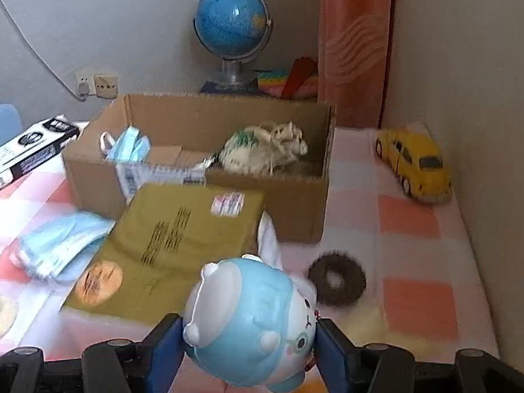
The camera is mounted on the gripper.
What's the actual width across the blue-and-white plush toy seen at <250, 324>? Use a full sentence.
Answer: Width-wise, the blue-and-white plush toy seen at <250, 324> comes in at 1.6 in.
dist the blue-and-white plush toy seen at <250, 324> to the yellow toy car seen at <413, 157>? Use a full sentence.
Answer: A straight line from the blue-and-white plush toy seen at <250, 324> to the yellow toy car seen at <413, 157> would be 12.6 in long.
